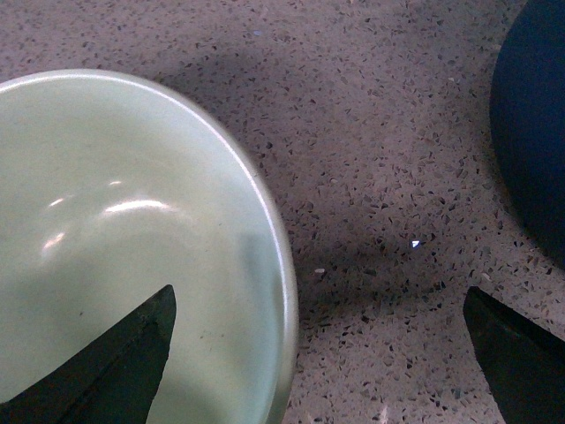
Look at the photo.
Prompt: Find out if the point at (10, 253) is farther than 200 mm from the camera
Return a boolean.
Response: false

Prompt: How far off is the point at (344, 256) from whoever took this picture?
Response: 128 mm

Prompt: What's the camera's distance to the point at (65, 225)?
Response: 132 mm

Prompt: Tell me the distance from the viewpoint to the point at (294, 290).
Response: 72 mm

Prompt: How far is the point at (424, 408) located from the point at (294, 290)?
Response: 80 mm

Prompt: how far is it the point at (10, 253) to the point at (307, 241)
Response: 105 mm

